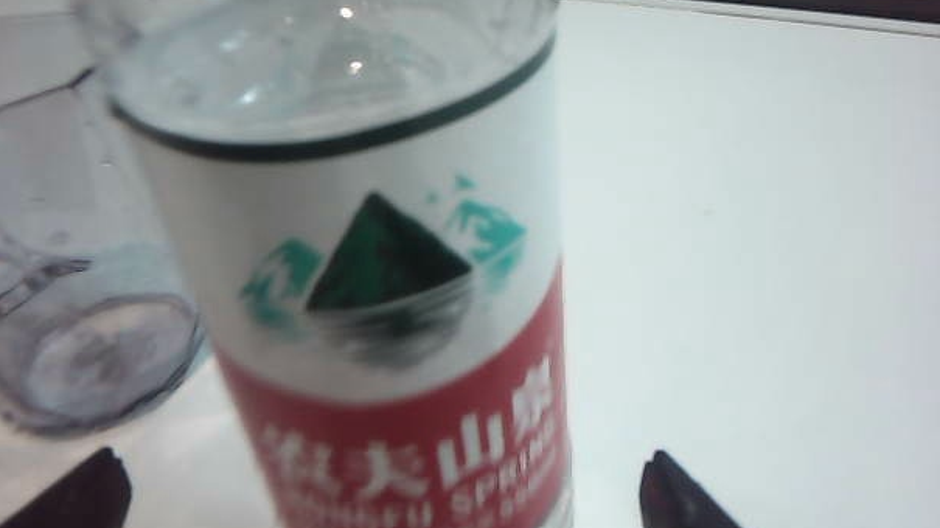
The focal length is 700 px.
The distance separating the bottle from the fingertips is 2.0 centimeters.
